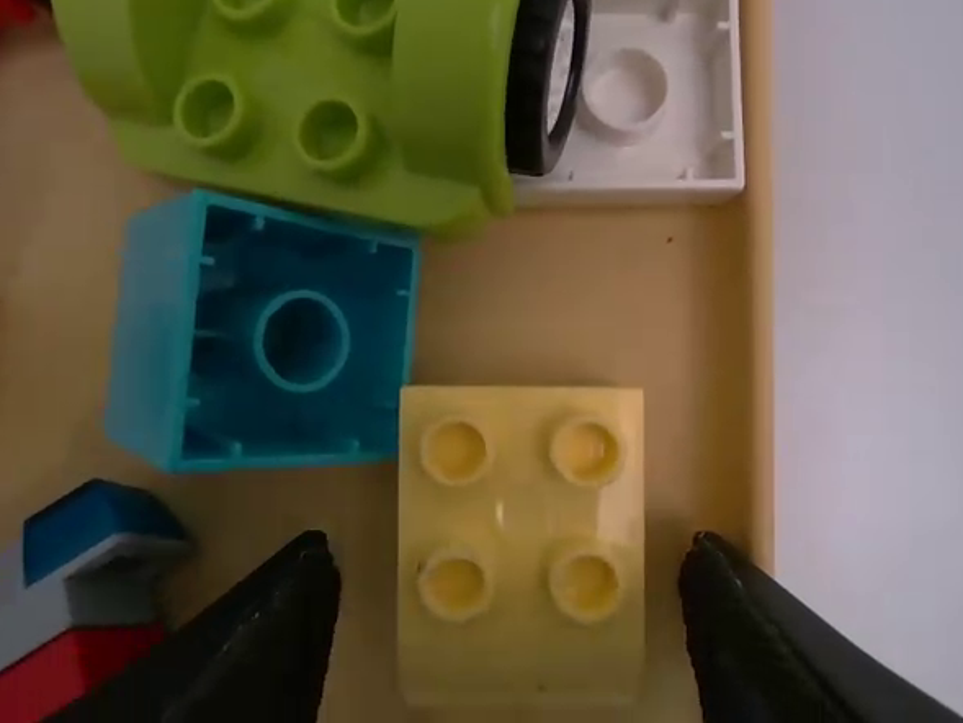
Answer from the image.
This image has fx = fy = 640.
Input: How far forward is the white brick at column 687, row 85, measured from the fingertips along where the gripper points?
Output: 1.2in
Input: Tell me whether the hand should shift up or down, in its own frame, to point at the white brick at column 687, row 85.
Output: up
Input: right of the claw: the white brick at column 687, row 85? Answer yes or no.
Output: yes
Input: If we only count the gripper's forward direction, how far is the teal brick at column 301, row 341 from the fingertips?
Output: 0.3in
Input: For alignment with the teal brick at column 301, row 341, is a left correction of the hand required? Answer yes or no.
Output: yes
